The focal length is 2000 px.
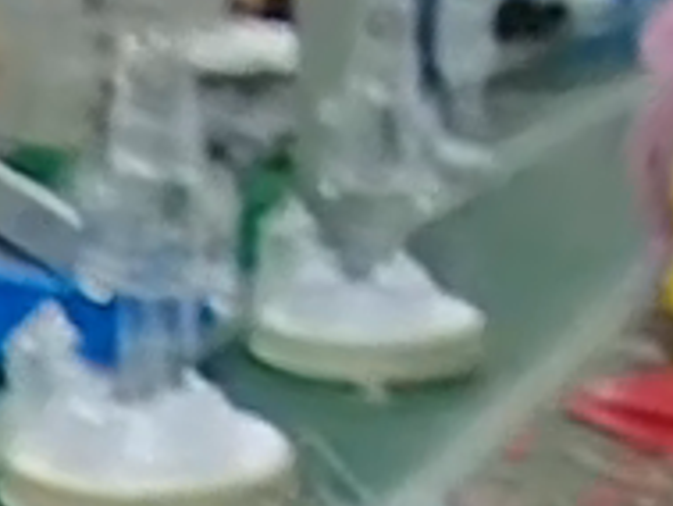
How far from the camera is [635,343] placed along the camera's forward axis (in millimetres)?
1934

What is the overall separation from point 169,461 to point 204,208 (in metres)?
0.18

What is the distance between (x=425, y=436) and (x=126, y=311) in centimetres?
44.8

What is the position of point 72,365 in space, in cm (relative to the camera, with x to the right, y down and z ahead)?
(-18.7, 7.9, 140.8)

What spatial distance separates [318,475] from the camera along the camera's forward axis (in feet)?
4.43

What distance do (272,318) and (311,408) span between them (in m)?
0.10

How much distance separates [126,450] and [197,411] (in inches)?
2.23

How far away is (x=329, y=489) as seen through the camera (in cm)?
134.3

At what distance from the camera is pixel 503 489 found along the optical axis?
4.910 feet

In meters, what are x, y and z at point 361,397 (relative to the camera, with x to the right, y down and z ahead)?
(0.022, 0.132, 1.834)

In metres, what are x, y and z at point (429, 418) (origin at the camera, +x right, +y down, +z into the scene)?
(0.084, 0.152, 1.848)

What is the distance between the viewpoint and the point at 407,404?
185.3 cm

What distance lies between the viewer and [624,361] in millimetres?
1910

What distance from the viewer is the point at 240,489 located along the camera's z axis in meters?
1.39

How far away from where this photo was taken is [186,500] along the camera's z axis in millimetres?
1385

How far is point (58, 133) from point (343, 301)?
3.957 feet

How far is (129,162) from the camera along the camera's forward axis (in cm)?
145.2
